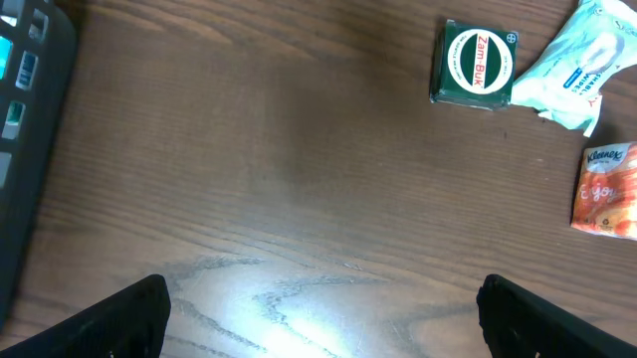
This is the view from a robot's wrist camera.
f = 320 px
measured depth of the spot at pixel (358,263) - 27.7 centimetres
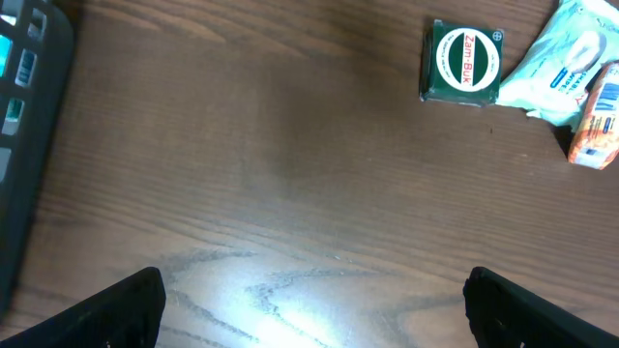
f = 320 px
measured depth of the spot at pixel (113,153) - 27.9 centimetres
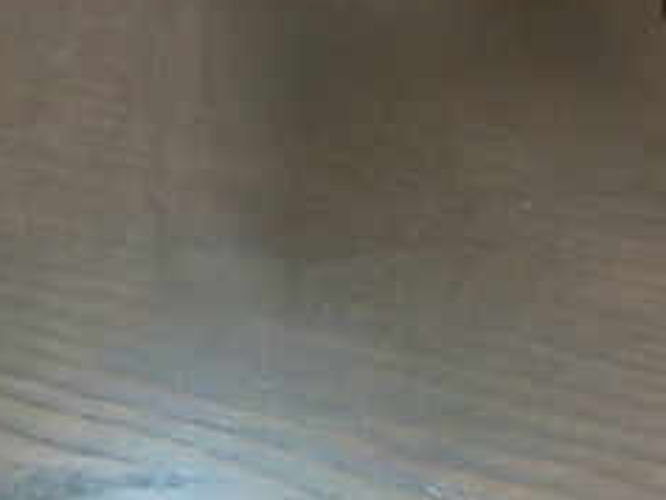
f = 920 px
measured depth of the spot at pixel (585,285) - 28.0 centimetres
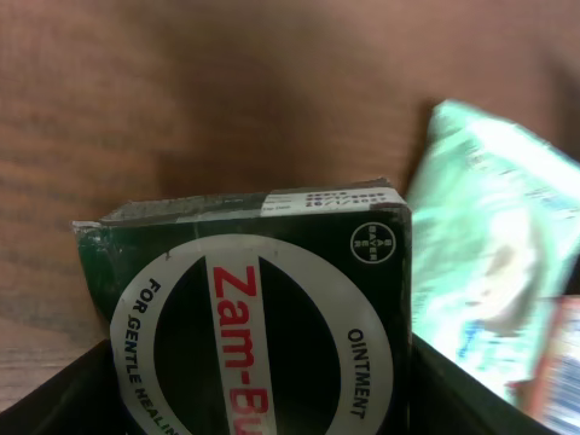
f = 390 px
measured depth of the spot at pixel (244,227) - 7.2 centimetres
